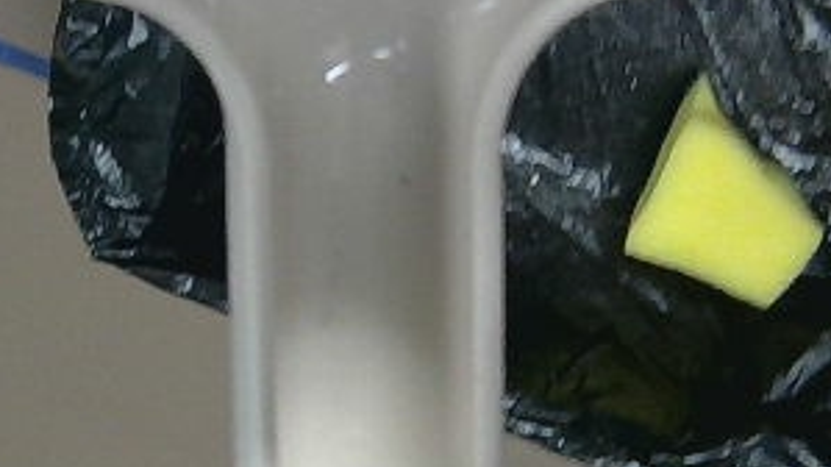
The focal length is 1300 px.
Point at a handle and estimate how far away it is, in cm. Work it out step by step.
Pixel: (357, 84)
Edge pixels: (241, 462), (497, 455)
Apparent size = sqrt((497 - 241)^2 + (462 - 455)^2) = 256 px
True size ≈ 3.0 cm
Distance from the camera = focal length * true size / apparent size = 1300 * 3.0 / 256 = 15.2 cm
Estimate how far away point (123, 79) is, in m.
0.394
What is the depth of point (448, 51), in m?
0.151
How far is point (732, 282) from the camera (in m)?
0.390
